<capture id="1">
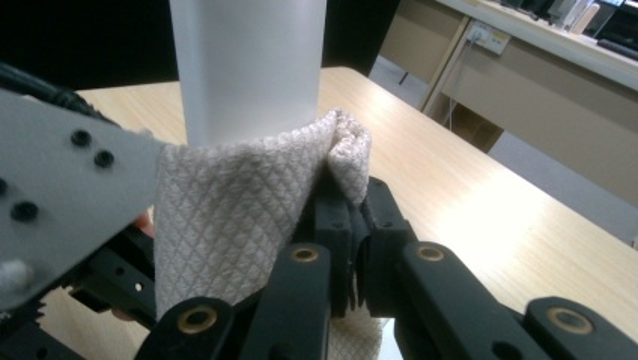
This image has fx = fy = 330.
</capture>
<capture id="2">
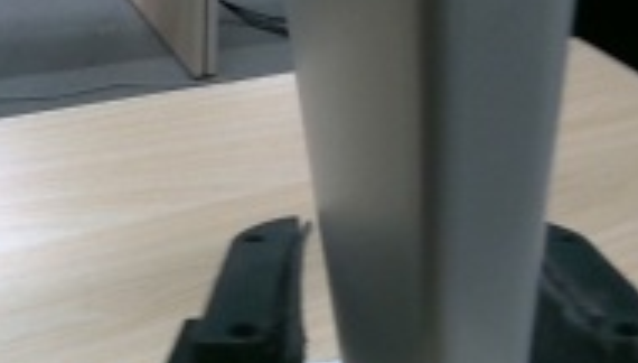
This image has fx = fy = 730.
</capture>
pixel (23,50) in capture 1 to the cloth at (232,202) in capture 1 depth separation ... 0.774 m
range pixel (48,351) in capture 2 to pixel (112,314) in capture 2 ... 0.031 m
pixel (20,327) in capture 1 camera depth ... 0.107 m
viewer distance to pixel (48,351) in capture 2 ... 0.298 m
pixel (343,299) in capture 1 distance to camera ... 0.077 m
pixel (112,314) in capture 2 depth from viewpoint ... 0.317 m
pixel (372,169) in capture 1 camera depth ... 0.383 m
